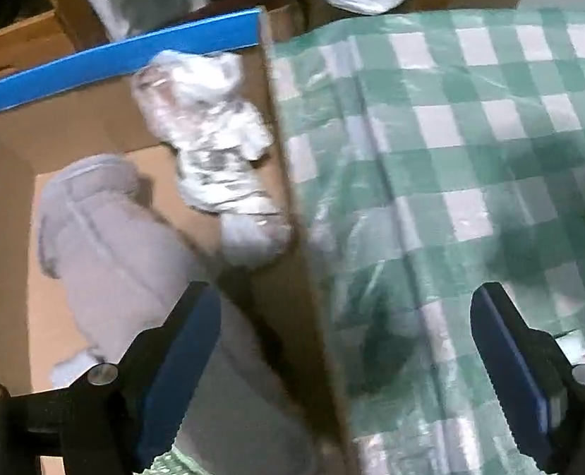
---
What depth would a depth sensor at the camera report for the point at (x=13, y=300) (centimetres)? around 27.0 centimeters
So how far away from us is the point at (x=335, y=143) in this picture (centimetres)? around 29.0 centimeters
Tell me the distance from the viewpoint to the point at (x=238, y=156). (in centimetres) around 25.5 centimeters
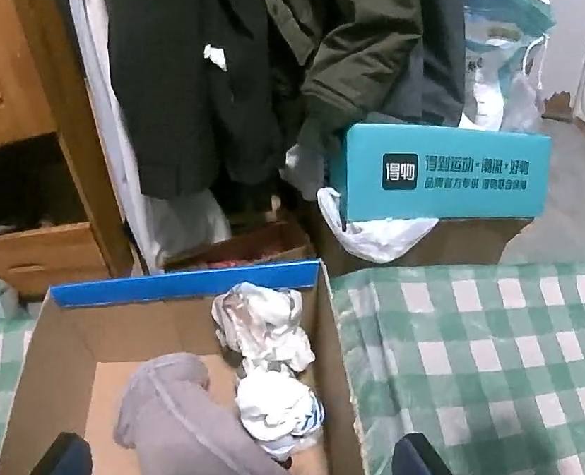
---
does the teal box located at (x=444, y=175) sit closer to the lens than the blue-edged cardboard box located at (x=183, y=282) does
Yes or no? no
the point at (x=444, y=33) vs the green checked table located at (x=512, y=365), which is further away the point at (x=444, y=33)
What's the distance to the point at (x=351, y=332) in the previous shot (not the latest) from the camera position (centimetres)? around 25.6 centimeters
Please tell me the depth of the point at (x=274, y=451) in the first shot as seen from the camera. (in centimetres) around 17.7 centimeters
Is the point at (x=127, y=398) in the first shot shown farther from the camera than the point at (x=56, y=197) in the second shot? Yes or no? no
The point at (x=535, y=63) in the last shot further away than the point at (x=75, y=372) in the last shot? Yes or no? yes
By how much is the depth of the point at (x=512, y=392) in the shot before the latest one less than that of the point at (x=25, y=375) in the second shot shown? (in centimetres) 17.4 centimeters
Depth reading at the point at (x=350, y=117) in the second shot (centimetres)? around 53.6 centimeters
